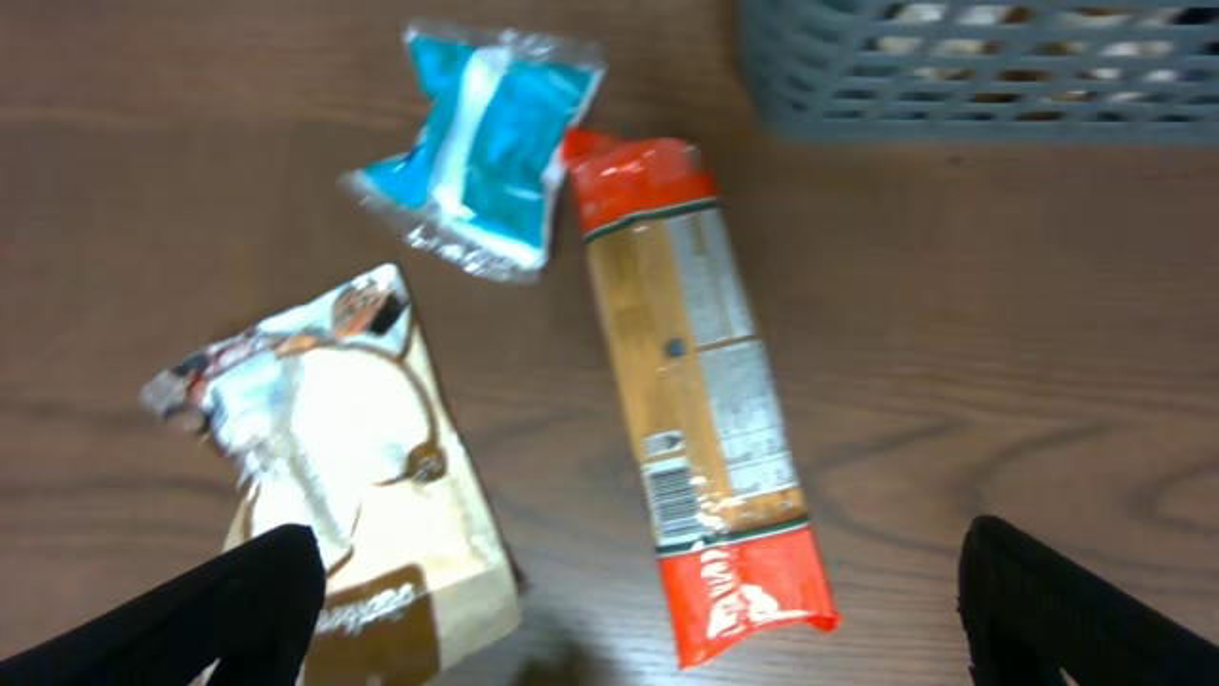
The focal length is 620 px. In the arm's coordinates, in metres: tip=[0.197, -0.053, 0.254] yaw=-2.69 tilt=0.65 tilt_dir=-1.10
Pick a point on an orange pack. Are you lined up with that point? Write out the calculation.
Orange pack: pixel (743, 574)
Spot straight below the gripper: (619, 489)
Offset right in the picture ≈ 0.064 m
Offset up in the picture ≈ -0.040 m
Picture right, in the arm's axes = (cos(yaw), sin(yaw)) = (cos(-2.69), sin(-2.69)) = (-0.900, -0.436)
Picture up, in the arm's axes = (-sin(yaw), cos(yaw)) = (0.436, -0.900)
Move = offset right · picture right + offset up · picture up = 0.064 · (-0.900, -0.436) + (-0.040) · (0.436, -0.900) = (-0.075, 0.008) m
New position = tip + move = (0.197, -0.053) + (-0.075, 0.008) = (0.122, -0.045) m
Length of the move = √((-0.075)² + 0.008²) = 0.075 m
Lined up (within 0.02 m)? 0.075 ≥ 0.02, so no
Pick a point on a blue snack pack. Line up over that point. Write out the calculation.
Blue snack pack: pixel (467, 189)
Spot straight below the gripper: (619, 489)
Offset right in the picture ≈ -0.081 m
Offset up in the picture ≈ 0.158 m
Picture right, in the arm's axes = (cos(yaw), sin(yaw)) = (cos(-2.69), sin(-2.69)) = (-0.900, -0.436)
Picture up, in the arm's axes = (-sin(yaw), cos(yaw)) = (0.436, -0.900)
Move = offset right · picture right + offset up · picture up = -0.081 · (-0.900, -0.436) + 0.158 · (0.436, -0.900) = (0.142, -0.107) m
New position = tip + move = (0.197, -0.053) + (0.142, -0.107) = (0.339, -0.160) m
Length of the move = √(0.142² + (-0.107)²) = 0.178 m
Already lined up (within 0.02 m)? 0.178 ≥ 0.02, so no
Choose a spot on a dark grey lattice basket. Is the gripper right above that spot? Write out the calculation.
Dark grey lattice basket: pixel (869, 69)
Spot straight below the gripper: (619, 489)
Offset right in the picture ≈ 0.119 m
Offset up in the picture ≈ 0.200 m
Picture right, in the arm's axes = (cos(yaw), sin(yaw)) = (cos(-2.69), sin(-2.69)) = (-0.900, -0.436)
Picture up, in the arm's axes = (-sin(yaw), cos(yaw)) = (0.436, -0.900)
Move = offset right · picture right + offset up · picture up = 0.119 · (-0.900, -0.436) + 0.200 · (0.436, -0.900) = (-0.020, -0.232) m
New position = tip + move = (0.197, -0.053) + (-0.020, -0.232) = (0.177, -0.285) m
Length of the move = √((-0.020)² + (-0.232)²) = 0.233 m
Lined up (within 0.02 m)? 0.233 ≥ 0.02, so no
